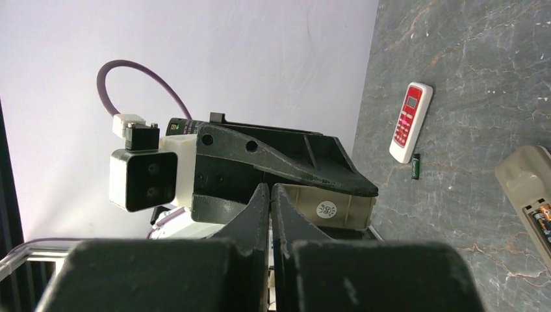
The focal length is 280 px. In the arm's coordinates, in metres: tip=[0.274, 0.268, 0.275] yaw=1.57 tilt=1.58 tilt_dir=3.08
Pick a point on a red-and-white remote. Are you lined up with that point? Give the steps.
Red-and-white remote: at (420, 91)
Spot straight below the gripper: (323, 193)
Gap right in the picture: about -0.095 m (as if seen from straight overhead; perspective puts the point's pixel right of the landing spot)
Gap up in the picture: about 0.286 m
Picture right, in the arm's axes = (cos(yaw), sin(yaw)) = (cos(1.57), sin(1.57)) = (0.001, 1.000)
Picture up, in the arm's axes = (-sin(yaw), cos(yaw)) = (-1.000, 0.001)
Move = gap right * picture right + gap up * picture up = -0.095 * (0.001, 1.000) + 0.286 * (-1.000, 0.001) = (-0.286, -0.095) m
New position = tip + move = (0.274, 0.268) + (-0.286, -0.095) = (-0.012, 0.173) m
Distance to move = sqrt((-0.286)^2 + (-0.095)^2) = 0.301 m
Lined up (within 0.02 m)? 0.301 >= 0.02, so no
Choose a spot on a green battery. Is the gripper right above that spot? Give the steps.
Green battery: at (416, 159)
Spot straight below the gripper: (323, 193)
Gap right in the picture: about -0.179 m (as if seen from straight overhead; perspective puts the point's pixel right of the landing spot)
Gap up in the picture: about 0.218 m
Picture right, in the arm's axes = (cos(yaw), sin(yaw)) = (cos(1.57), sin(1.57)) = (0.001, 1.000)
Picture up, in the arm's axes = (-sin(yaw), cos(yaw)) = (-1.000, 0.001)
Move = gap right * picture right + gap up * picture up = -0.179 * (0.001, 1.000) + 0.218 * (-1.000, 0.001) = (-0.218, -0.179) m
New position = tip + move = (0.274, 0.268) + (-0.218, -0.179) = (0.056, 0.089) m
Distance to move = sqrt((-0.218)^2 + (-0.179)^2) = 0.282 m
Lined up (within 0.02 m)? 0.282 >= 0.02, so no
